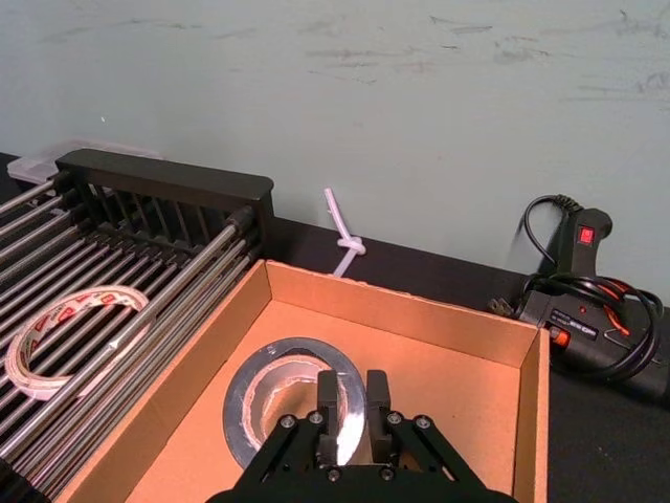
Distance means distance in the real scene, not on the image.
range the point at column 341, row 221 to the point at column 454, row 241: 4 inches.
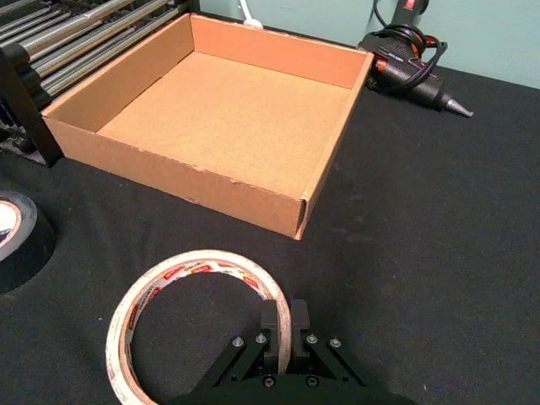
range the point at column 123, row 245 to the point at column 317, row 286: 5 inches.
